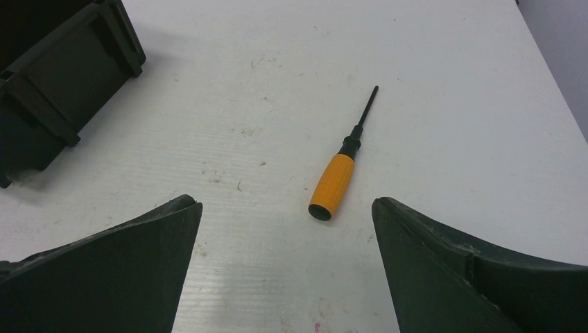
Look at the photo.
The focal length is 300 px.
[request] Is 5.7 in more than the distance from the fingertips to the thin dark metal shaft at (374, 91)? (yes/no)
[reply] no
[request] Is 2 in more than the distance from the fingertips to the screwdriver at (331, 186)? (yes/no)
[reply] no
